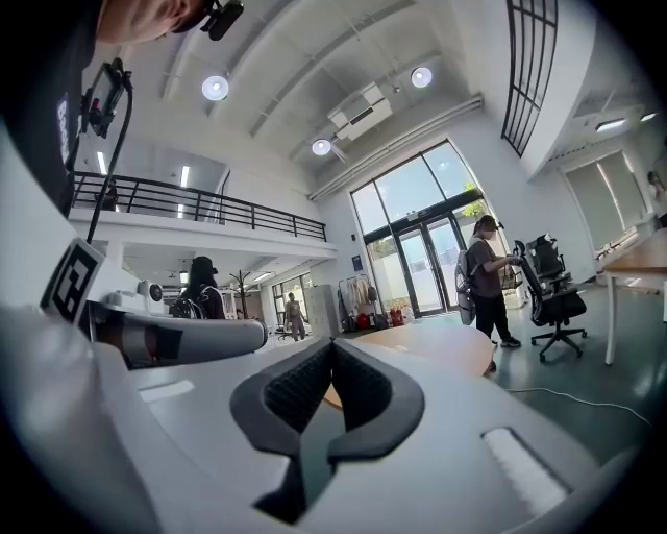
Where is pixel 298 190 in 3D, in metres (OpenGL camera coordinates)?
(-1.135, 2.316, -4.752)

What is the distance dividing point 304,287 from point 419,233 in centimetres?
441.9

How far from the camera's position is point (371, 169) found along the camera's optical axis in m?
4.137

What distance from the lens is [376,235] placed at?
14.185 ft

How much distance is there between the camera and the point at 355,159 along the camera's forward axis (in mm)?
4204

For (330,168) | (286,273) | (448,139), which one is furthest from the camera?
(286,273)

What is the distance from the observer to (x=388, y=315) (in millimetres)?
3902

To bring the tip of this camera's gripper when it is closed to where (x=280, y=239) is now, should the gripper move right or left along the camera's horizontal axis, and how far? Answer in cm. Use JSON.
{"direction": "left", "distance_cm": 121.1}

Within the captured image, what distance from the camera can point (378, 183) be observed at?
14.203 feet

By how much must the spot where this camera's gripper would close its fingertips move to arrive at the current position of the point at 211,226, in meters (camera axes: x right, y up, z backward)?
(-2.195, 0.685, -2.263)

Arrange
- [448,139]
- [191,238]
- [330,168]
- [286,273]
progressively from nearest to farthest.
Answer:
[191,238], [448,139], [330,168], [286,273]

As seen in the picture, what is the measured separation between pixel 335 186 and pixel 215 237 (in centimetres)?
371.8

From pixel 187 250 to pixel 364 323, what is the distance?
416.0 cm

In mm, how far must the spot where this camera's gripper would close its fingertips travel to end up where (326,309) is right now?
4696

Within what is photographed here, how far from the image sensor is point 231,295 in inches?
93.64

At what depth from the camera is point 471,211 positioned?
9.216 feet

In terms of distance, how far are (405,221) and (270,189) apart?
149.64 inches

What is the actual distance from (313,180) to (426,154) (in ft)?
12.338

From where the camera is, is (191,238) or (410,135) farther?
(410,135)

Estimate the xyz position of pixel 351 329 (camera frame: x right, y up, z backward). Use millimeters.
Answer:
(479, -1788, -3988)

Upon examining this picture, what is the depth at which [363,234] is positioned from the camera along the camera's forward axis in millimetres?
4602

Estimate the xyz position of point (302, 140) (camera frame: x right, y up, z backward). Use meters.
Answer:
(-0.935, 3.675, -4.005)

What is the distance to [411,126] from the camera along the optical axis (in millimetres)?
3125

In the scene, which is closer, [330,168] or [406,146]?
[406,146]

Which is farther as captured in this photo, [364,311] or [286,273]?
[286,273]

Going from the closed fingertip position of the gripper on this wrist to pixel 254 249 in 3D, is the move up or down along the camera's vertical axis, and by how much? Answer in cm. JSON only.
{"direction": "up", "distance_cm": 30.5}

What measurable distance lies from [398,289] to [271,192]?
4.371 metres
